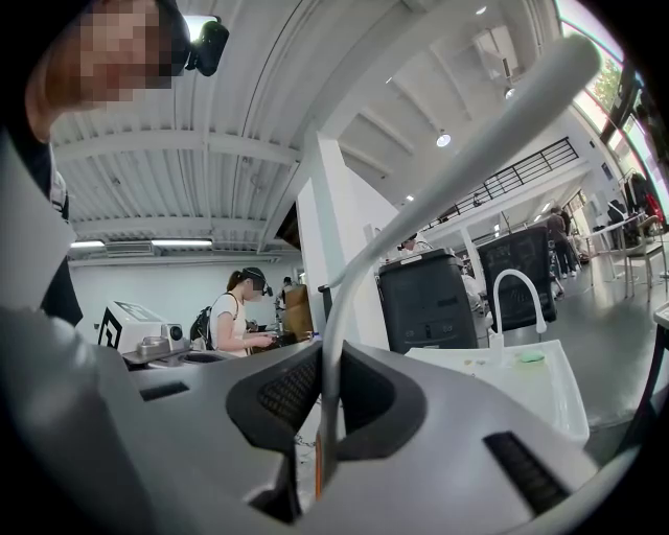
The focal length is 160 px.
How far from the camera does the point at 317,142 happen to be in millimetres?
1188

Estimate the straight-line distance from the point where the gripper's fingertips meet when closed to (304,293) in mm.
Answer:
1874

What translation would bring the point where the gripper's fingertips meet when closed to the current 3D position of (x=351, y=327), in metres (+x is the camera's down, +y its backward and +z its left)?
(0.316, -0.781, -0.103)

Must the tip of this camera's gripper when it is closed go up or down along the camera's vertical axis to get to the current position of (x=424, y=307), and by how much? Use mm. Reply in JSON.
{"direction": "down", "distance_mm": 210}

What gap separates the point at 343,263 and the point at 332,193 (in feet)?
1.671

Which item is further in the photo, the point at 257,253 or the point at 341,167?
the point at 257,253

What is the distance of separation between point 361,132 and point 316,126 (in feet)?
12.791

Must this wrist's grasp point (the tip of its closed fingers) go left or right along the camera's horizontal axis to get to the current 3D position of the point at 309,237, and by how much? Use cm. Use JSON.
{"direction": "left", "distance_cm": 32.7}

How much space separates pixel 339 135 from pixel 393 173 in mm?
5771

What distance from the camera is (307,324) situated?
1.877 m

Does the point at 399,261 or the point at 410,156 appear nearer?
the point at 399,261

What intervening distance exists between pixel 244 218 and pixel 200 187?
1077mm

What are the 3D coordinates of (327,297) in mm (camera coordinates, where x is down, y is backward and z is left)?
(343, -1639, 80)

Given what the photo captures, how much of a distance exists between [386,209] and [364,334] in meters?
2.927

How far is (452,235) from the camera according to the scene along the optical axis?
176.83 inches

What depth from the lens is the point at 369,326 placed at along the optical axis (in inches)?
35.48

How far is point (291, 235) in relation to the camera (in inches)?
126.43

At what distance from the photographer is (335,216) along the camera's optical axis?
1003 millimetres

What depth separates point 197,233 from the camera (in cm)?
266.2

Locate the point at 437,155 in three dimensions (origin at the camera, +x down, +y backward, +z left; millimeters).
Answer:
(-3928, -4401, -3654)

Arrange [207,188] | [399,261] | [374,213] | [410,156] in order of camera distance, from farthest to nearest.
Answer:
[410,156]
[374,213]
[207,188]
[399,261]

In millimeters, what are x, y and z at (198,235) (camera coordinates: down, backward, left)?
(-622, -2722, 2925)

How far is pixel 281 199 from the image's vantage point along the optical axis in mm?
2136

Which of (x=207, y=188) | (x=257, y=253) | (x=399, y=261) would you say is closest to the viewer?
(x=399, y=261)

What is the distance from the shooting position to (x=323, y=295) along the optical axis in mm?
1697

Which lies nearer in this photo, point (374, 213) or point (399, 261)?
point (399, 261)

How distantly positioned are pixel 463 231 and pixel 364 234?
5.065 m
